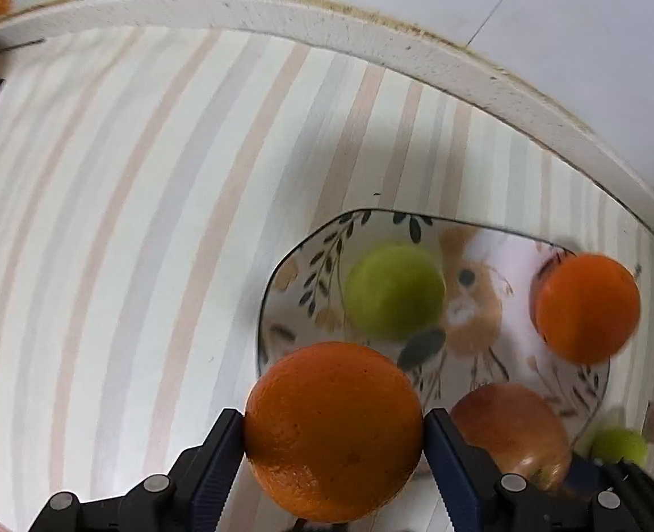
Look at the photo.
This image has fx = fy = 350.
Operator: From this vantage point, how far off is pixel 349,95?
A. 72 cm B. 15 cm C. 43 cm D. 25 cm
Robot: D
Operator: In the actual world, pixel 349,95 is how far from pixel 53,155?
A. 24 cm B. 39 cm
Robot: A
Operator: Camera-to-pixel 515,91 range?
A. 24 cm B. 42 cm
Robot: A
